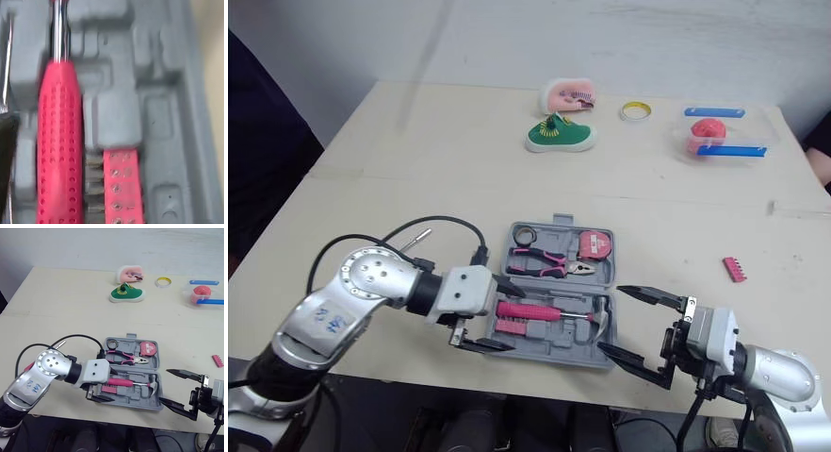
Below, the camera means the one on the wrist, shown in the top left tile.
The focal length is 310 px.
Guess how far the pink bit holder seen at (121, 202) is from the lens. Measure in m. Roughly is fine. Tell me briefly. Measured from the camera, the pink bit holder seen at (121, 202) is 0.13 m away.
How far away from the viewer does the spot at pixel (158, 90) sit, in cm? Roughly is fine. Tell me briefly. In this image, the depth of the spot at pixel (158, 90) is roughly 17 cm.
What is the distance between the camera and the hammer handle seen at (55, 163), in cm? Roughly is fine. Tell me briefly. The depth of the hammer handle seen at (55, 163) is 14 cm.
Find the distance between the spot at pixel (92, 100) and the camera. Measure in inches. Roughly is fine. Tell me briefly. From the viewpoint of this photo, the spot at pixel (92, 100) is 6 in away.
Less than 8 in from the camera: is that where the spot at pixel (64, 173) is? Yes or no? yes
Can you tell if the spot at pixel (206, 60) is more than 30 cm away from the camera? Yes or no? no
